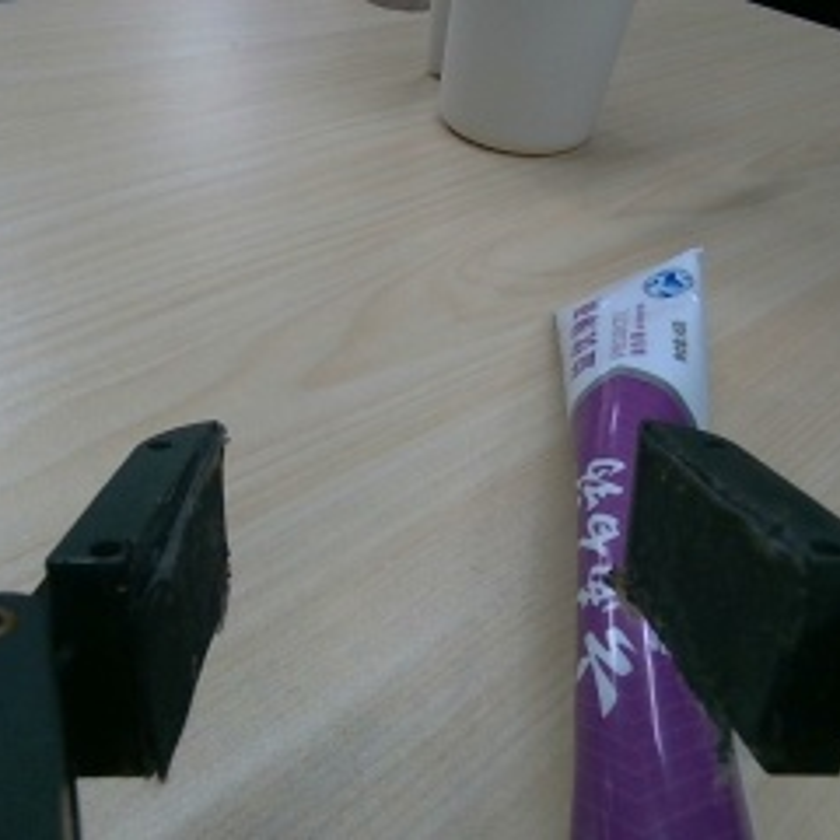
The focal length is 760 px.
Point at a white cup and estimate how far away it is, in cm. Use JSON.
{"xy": [530, 47], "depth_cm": 29.1}
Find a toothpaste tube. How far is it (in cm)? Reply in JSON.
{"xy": [659, 789], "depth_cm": 10.7}
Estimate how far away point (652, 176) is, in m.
0.32
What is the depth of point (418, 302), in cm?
23.8
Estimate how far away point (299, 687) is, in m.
0.14
